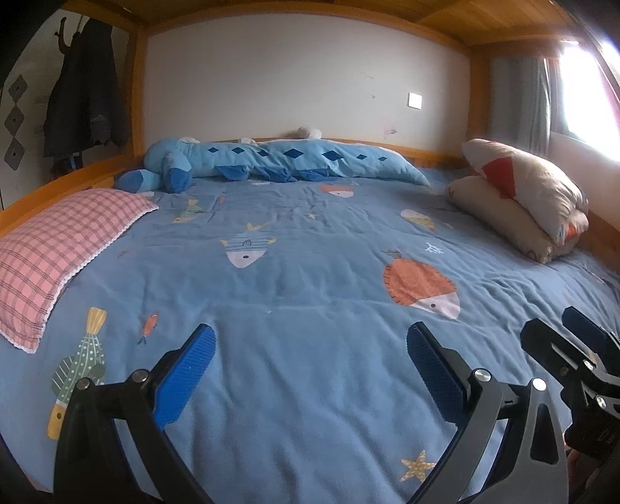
**Would you say pixel (347, 399) lies more than 50 centimeters from where the camera is?**
no

**Is pixel (165, 300) or is pixel (183, 218) the farther one from the camera?**
pixel (183, 218)

**Is pixel (354, 421) further back in the scene than pixel (310, 64)?**
no

